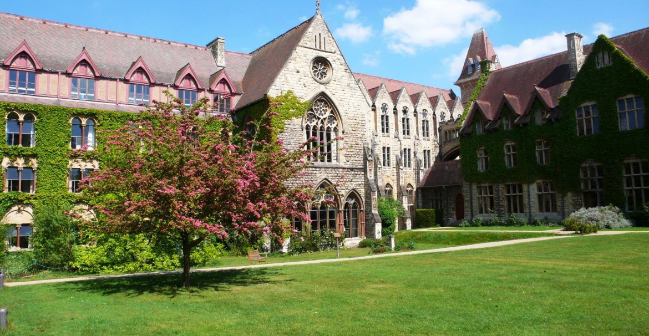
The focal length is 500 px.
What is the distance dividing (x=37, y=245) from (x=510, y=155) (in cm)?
3206

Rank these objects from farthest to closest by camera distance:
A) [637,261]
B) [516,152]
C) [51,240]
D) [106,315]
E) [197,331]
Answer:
1. [516,152]
2. [51,240]
3. [637,261]
4. [106,315]
5. [197,331]

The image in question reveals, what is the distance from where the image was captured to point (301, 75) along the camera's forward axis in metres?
31.8

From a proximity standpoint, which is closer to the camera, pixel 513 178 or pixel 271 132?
pixel 271 132

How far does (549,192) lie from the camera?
3628 centimetres

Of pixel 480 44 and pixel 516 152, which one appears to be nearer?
pixel 516 152

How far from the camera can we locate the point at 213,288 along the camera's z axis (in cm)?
1461

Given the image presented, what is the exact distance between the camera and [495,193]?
131ft

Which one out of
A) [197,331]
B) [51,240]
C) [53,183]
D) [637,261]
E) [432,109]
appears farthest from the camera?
[432,109]

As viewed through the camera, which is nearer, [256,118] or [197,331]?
[197,331]

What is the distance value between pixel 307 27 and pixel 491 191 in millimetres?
19706

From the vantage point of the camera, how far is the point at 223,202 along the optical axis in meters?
14.0

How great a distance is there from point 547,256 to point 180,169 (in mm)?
12290

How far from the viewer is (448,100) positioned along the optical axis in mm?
60375

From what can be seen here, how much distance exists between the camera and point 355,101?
34.2m

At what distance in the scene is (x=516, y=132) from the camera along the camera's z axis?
38.3 meters

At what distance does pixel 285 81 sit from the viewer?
102 feet

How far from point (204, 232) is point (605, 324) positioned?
975 cm

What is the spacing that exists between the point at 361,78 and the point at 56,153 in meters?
33.4

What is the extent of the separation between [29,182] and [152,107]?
8.31m

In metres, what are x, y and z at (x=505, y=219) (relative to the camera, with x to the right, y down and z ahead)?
(13.66, 3.92, 38.19)

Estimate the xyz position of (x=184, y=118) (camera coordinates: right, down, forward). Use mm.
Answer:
(-4135, -1466, 14898)

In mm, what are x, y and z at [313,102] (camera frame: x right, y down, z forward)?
(-727, -4204, 32281)
